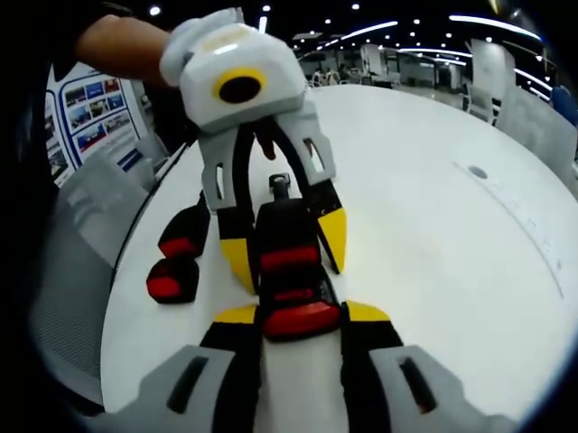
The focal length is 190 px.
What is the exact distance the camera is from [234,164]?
0.120m

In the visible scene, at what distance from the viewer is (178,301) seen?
14.2cm

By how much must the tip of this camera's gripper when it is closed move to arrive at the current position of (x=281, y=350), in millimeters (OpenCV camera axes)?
(-14, 27, -16)

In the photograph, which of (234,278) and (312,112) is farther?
(234,278)

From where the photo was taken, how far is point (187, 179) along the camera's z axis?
0.357 metres

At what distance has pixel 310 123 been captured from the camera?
0.385 ft

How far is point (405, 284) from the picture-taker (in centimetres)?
12.5

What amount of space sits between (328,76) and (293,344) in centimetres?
647.9

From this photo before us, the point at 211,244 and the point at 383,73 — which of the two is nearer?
the point at 211,244

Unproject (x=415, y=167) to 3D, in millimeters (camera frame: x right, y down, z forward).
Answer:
(176, -80, 233)

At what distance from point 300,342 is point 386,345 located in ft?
0.233

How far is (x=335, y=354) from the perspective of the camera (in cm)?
10.1

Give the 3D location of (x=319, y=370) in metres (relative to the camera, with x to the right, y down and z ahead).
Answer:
(0.015, 0.096, 0.095)

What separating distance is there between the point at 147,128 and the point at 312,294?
8.744ft

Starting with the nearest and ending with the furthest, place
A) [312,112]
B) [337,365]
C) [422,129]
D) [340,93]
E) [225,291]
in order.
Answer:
[337,365]
[312,112]
[225,291]
[422,129]
[340,93]

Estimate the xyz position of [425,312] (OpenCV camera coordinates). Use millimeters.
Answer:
(94, 66, 104)

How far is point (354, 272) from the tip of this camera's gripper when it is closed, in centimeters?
5.1

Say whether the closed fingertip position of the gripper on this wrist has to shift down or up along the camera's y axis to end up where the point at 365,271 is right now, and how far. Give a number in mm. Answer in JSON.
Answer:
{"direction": "up", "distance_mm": 22}

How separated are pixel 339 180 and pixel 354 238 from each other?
3.82 inches

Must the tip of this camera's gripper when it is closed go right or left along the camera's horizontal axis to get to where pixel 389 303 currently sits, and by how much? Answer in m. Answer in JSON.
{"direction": "right", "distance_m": 0.064}

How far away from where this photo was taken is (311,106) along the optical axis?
0.115 meters

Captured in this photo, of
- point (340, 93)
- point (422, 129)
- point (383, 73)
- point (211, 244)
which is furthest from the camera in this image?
point (383, 73)

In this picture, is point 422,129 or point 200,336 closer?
point 200,336

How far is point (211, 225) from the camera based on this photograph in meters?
0.222

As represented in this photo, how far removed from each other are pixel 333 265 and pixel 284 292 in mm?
50

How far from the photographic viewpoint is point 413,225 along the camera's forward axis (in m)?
0.164

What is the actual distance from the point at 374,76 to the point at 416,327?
638.0 centimetres
